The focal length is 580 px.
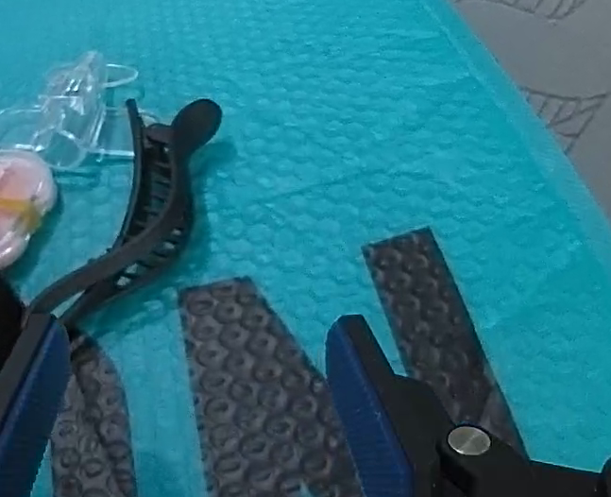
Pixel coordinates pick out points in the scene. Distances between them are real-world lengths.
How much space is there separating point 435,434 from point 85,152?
0.551 feet

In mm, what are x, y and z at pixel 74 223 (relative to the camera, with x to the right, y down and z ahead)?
(-82, -8, 197)

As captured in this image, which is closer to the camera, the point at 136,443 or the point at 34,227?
the point at 136,443

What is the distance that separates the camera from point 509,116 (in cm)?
21.4

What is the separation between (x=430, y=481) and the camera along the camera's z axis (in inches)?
3.13

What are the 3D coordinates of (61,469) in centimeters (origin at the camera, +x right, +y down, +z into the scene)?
(-6.6, 6.5, 14.8)

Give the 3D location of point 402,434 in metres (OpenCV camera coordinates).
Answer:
(0.016, 0.029, 0.089)

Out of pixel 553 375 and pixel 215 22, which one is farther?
pixel 215 22

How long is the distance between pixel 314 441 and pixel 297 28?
183 millimetres

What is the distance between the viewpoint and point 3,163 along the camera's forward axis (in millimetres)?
198

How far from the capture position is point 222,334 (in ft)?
0.571

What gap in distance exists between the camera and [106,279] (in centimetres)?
16.8

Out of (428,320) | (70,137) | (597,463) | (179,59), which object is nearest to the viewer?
(597,463)

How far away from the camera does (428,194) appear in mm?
199

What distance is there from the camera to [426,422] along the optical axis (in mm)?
92

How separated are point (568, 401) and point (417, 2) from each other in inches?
7.58

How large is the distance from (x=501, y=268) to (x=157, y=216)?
0.365ft

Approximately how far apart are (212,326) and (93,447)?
0.169ft

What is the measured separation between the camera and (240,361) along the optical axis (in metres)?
0.169

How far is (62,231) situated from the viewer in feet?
0.637

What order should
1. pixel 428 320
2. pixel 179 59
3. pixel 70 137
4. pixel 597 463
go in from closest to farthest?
pixel 597 463
pixel 428 320
pixel 70 137
pixel 179 59

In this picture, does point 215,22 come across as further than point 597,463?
Yes

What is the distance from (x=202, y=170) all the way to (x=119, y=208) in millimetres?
34
